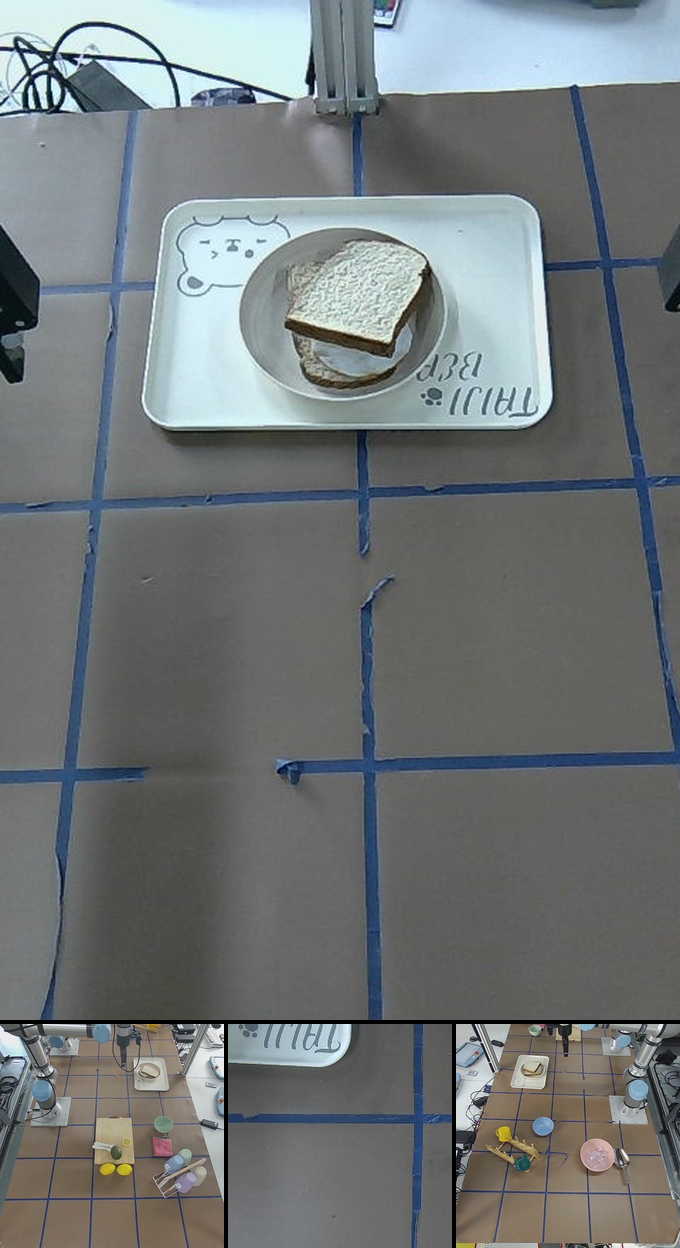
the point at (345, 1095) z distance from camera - 17.7 inches
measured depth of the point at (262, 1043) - 18.0 inches
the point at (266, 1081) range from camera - 18.1 inches
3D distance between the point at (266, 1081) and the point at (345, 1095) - 3.4 inches
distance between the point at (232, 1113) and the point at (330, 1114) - 4.2 inches
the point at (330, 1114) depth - 17.8 inches
